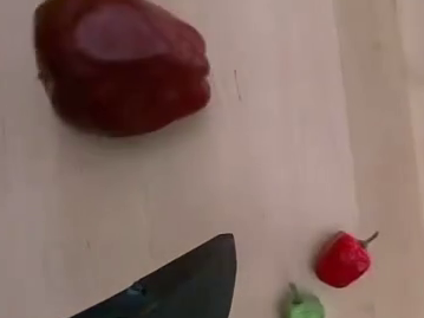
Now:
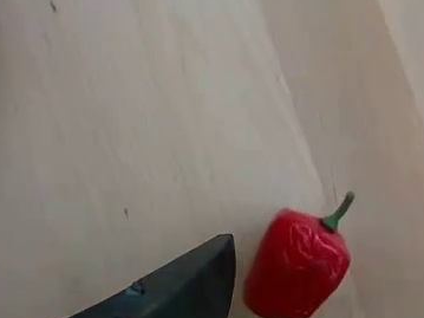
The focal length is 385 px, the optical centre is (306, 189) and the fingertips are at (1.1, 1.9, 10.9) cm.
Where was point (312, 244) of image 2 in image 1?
[355, 253]
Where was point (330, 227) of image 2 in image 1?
[363, 245]
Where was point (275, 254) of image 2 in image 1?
[335, 254]
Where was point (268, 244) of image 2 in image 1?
[333, 249]
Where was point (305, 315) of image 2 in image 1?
[343, 285]
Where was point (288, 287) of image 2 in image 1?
[338, 271]
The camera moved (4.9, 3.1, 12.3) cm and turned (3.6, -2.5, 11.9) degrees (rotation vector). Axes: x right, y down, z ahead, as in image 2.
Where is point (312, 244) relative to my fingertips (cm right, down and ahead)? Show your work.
Same point in image 1: (355, 253)
Lens distortion: small
Without the rotation = (355, 253) rotated by (-3.6, 2.5, -11.9) degrees = (388, 265)
Disparity in x = 388 - 312 = 76 px
Pixels from centre = 388 - 306 = 82 px
Depth = (focal length · move right - pixels from centre · move ahead) / disparity = (385 · 4.9 - 82 · 12.3) / 76 = (1886.5 - 1008.6) / 76 = 877.9 / 76 = 11.6 cm
Right of the camera = (x - centre x) · depth / focal length = (312 - 306) · 11.6 / 385 = 0.2 cm
Down from the camera = (y - centre y) · depth / focal length = (244 - 189) · 11.6 / 385 = 1.7 cm
Offset = (right, down, depth) - fingertips = (0.2, 1.7, 11.6) - (1.1, 1.9, 10.9) = (-0.9, -0.2, 0.7) cm
Is that point where the fingertips would close? maybe
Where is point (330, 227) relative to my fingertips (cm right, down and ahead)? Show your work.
Same point in image 1: (363, 245)
Lens distortion: small
Without the rotation = (363, 245) rotated by (-3.6, 2.5, -11.9) degrees = (394, 255)
Disparity in x = 394 - 330 = 64 px
Pixels from centre = 394 - 306 = 88 px
Depth = (focal length · move right - pixels from centre · move ahead) / disparity = (385 · 4.9 - 88 · 12.3) / 64 = (1886.5 - 1082.4) / 64 = 804.1 / 64 = 12.6 cm
Right of the camera = (x - centre x) · depth / focal length = (330 - 306) · 12.6 / 385 = 0.8 cm
Down from the camera = (y - centre y) · depth / focal length = (227 - 189) · 12.6 / 385 = 1.2 cm
Offset = (right, down, depth) - fingertips = (0.8, 1.2, 12.6) - (1.1, 1.9, 10.9) = (-0.3, -0.7, 1.7) cm
Is that point where the fingertips would close? no
